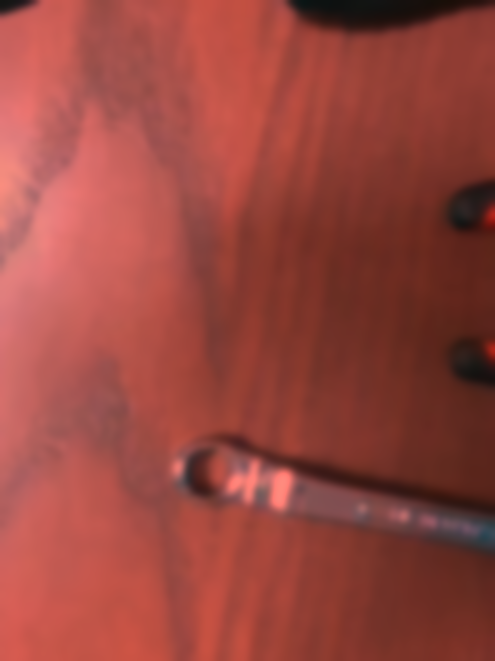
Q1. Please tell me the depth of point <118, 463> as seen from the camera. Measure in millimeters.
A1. 244 millimeters

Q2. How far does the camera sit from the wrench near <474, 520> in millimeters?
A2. 236 millimeters

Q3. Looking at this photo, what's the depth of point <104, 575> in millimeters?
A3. 243 millimeters

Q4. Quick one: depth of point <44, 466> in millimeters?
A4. 244 millimeters

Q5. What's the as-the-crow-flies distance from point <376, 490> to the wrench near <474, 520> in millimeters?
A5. 28 millimeters

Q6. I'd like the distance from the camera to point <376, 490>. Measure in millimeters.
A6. 243 millimeters

